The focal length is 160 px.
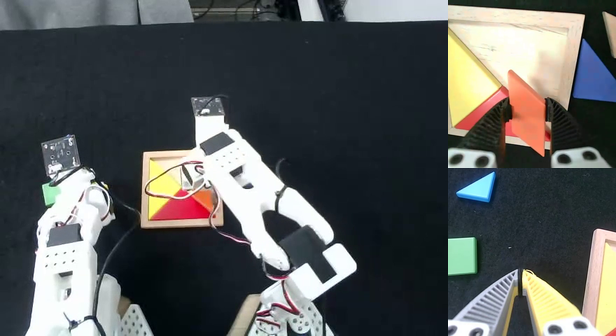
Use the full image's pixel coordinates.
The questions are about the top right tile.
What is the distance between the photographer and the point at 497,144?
8.6cm

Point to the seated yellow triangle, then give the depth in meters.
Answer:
(464,84), 0.151 meters

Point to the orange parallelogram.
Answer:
[525,119]

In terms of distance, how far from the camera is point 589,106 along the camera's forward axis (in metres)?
0.14

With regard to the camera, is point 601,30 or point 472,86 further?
point 472,86

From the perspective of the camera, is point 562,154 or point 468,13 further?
point 468,13

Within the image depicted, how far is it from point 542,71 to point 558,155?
0.243ft

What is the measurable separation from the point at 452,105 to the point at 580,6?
0.472 ft

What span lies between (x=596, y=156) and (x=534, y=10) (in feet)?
0.34

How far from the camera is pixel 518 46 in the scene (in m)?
0.13

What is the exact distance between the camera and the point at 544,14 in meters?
0.12

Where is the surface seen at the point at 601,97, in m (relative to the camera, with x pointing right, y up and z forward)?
(0.060, -0.012, 0.135)

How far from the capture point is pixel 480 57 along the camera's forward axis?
0.465ft

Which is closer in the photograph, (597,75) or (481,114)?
(597,75)

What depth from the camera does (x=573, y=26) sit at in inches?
4.53

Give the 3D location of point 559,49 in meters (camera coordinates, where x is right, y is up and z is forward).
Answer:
(0.022, 0.027, 0.125)

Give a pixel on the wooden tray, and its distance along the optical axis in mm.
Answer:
(574, 63), 125 mm

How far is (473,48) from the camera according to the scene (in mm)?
140

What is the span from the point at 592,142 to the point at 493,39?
10.6cm

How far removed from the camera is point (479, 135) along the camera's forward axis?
91 mm
